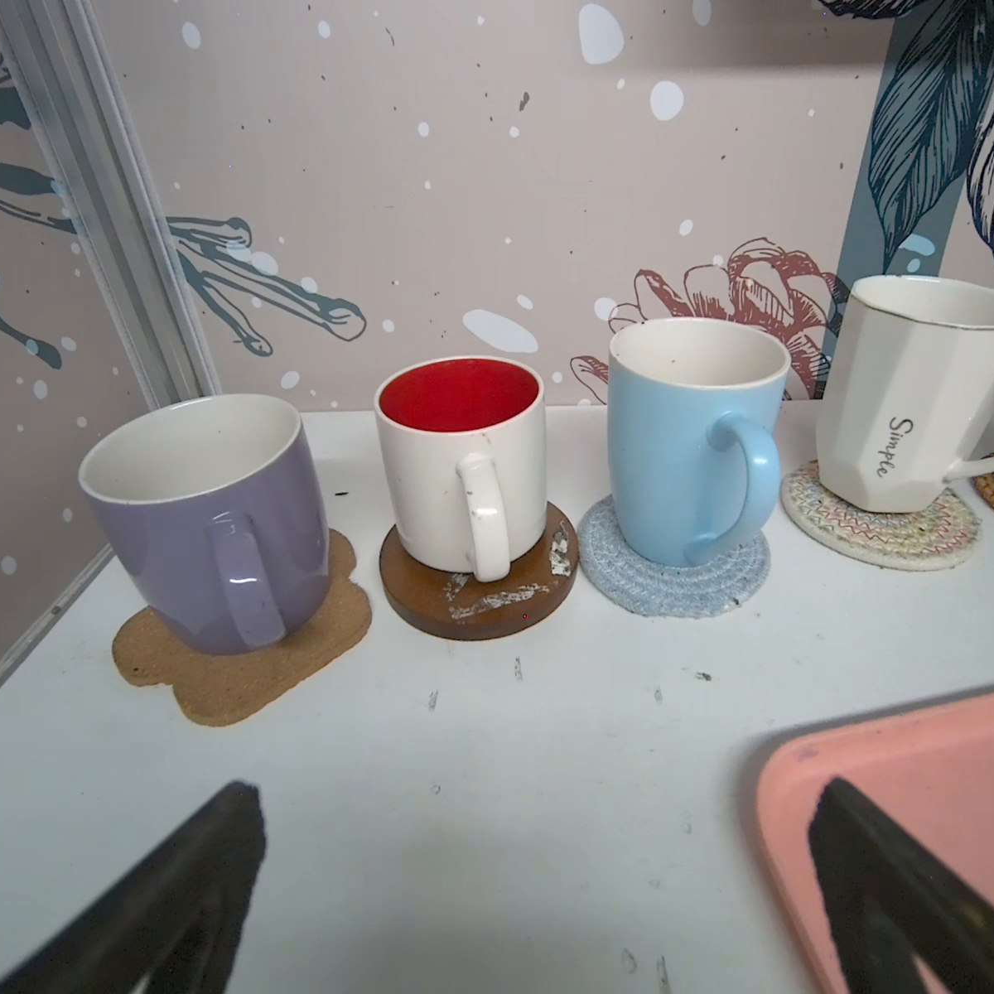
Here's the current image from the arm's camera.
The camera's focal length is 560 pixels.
(1) Side offset from my fingertips to the white cup near <928, 357>?
Solution: right 7.6 inches
(2) Vertical offset of the white cup near <928, 357> w.r.t. gripper axis, gripper frame.
Solution: up 0.8 inches
(3) How far left or right should I steer the arm to line up with the tan paw coaster near <222, 685>?
Solution: left 5.3 inches
(4) Along the gripper's pointing direction, would the tan paw coaster near <222, 685> lie beyond a 2.3 inches advance?
Solution: yes
(5) How far should the hand move laterally to line up with the lavender cup near <200, 460>?
Solution: left 6.3 inches
(6) how much further forward from fingertips to the lavender cup near <200, 460>
Solution: 7.6 inches
